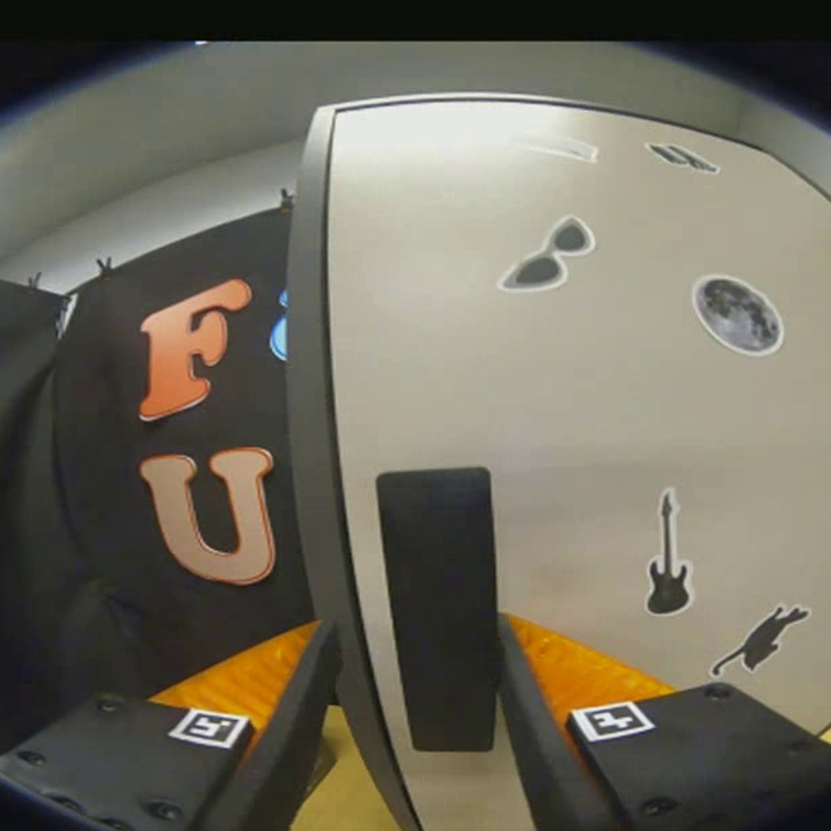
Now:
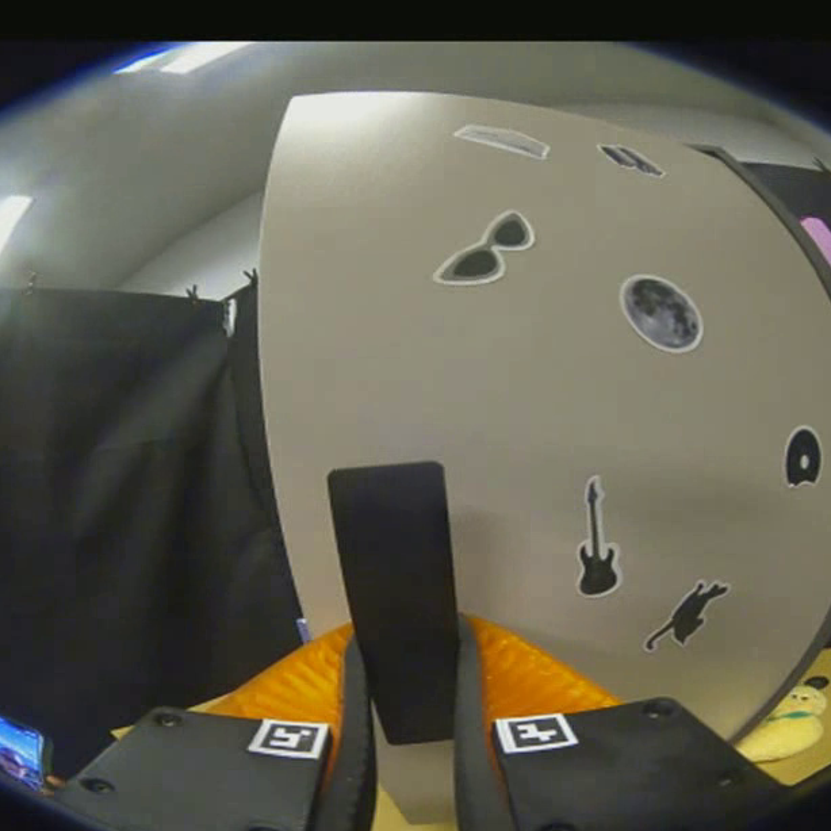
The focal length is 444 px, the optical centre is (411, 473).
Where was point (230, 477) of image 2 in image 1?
[52, 511]
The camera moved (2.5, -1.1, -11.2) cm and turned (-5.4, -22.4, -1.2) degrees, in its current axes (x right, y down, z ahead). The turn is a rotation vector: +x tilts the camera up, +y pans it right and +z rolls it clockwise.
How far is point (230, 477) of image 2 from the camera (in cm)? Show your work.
Match in image 1: (52, 511)
Lens distortion: too large to triangulate
Depth by eye ≈ 117.1 cm
